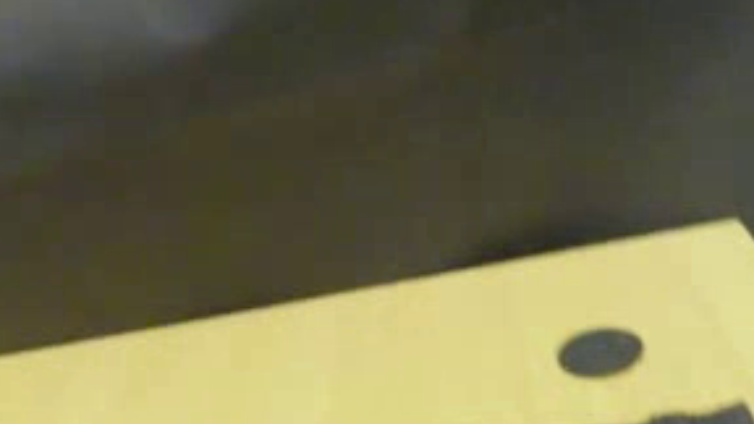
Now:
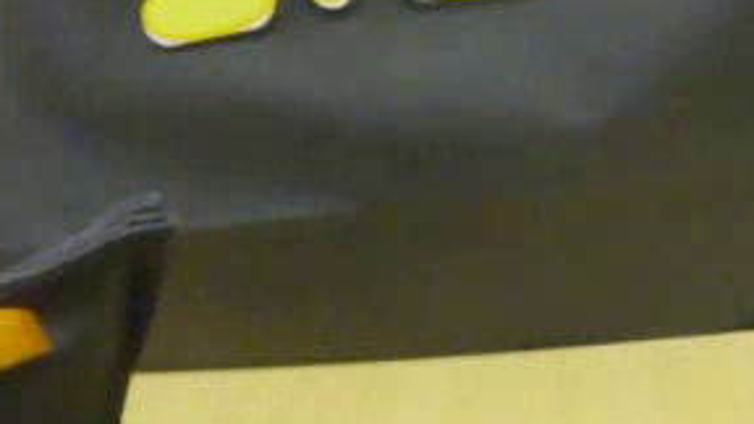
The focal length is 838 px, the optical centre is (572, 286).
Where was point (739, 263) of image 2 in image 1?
[416, 189]
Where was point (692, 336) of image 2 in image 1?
[384, 283]
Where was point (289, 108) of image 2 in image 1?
out of view
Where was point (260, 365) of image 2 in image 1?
out of view
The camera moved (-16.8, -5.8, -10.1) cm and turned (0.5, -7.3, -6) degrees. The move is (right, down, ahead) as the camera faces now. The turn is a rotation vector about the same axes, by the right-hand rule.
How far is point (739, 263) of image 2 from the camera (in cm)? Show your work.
Same point in image 1: (416, 189)
Lens distortion: too large to triangulate
Depth ≈ 69.9 cm
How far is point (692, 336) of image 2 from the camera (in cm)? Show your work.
Same point in image 1: (384, 283)
Lens distortion: small
With the camera's turn undone = (384, 283) rotated by (-0.5, 7.3, 6) degrees = (494, 277)
Disparity in x = 494 − 692 = -198 px
Pixels from centre = 494 − 572 = -78 px
Depth = (focal length × move right − pixels from centre × move ahead) / disparity = (838 × (-16.8) − (-78) × (-10.1)) / (-198) = (-14078.4 − 787.8) / (-198) = -14866.2 / (-198) = 75.1 cm
